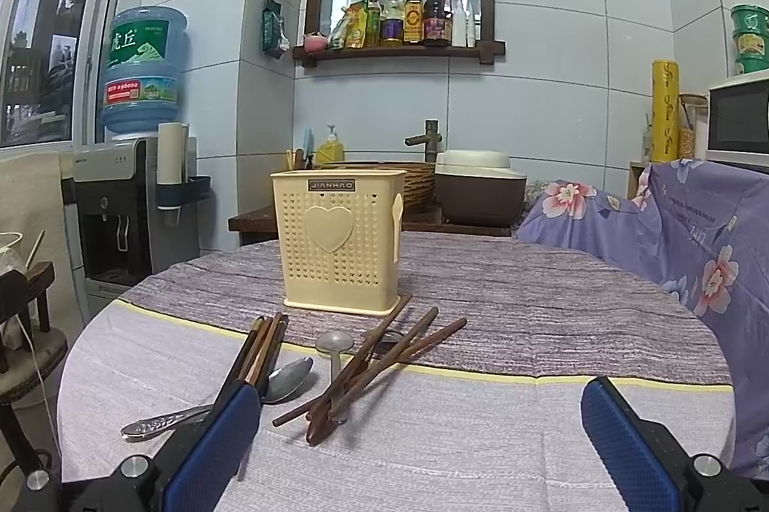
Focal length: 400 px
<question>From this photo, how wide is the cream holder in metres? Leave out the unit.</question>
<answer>0.14</answer>
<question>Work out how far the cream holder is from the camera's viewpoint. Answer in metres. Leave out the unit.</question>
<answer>0.42</answer>
